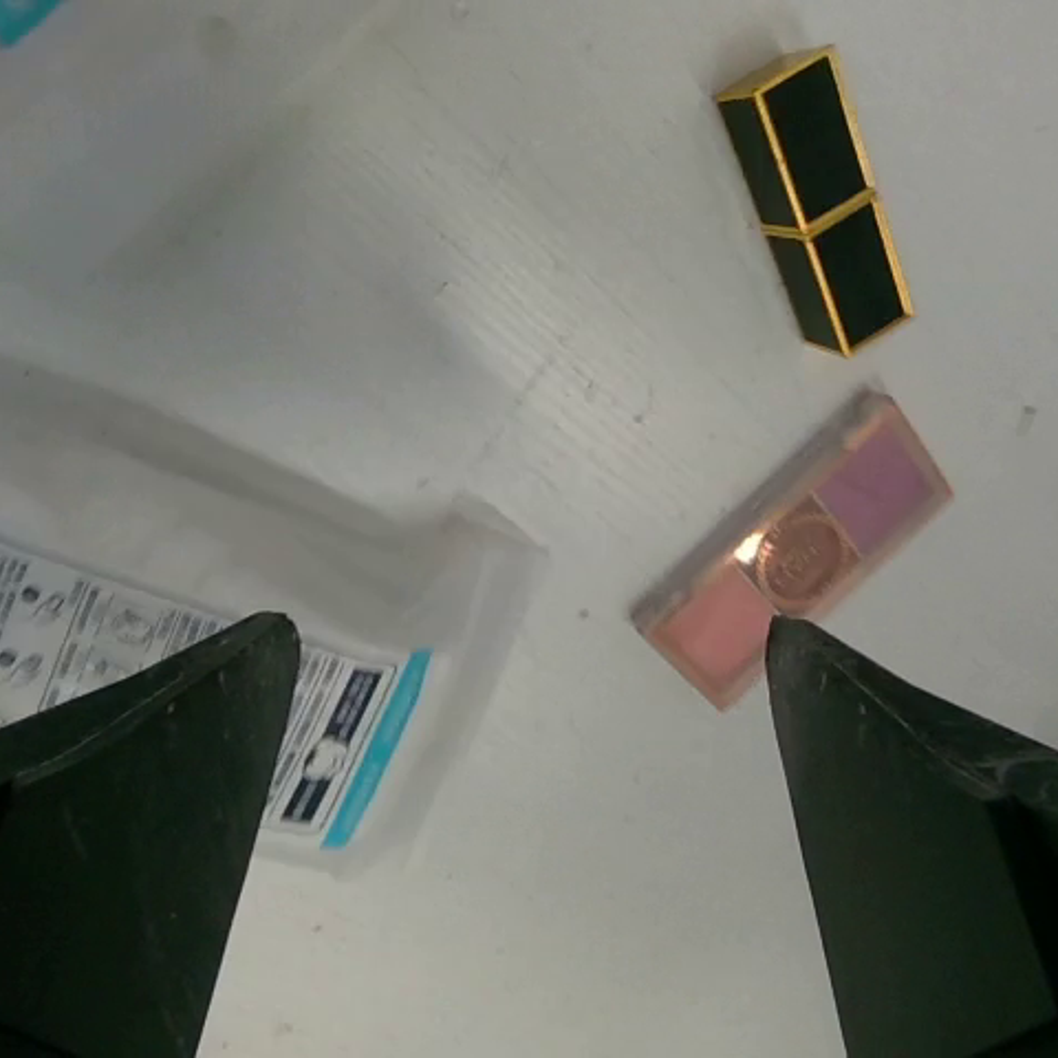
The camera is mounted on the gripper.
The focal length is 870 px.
1. Suppose the pink eyeshadow palette is pushed on its right side, camera view. Does it slide toward the white packet at pixel [69, 534]?
Yes.
2. After swapping the pink eyeshadow palette with the white packet at pixel [69, 534], is the pink eyeshadow palette on the right or left side of the white packet at pixel [69, 534], as seen by the camera?
Left.
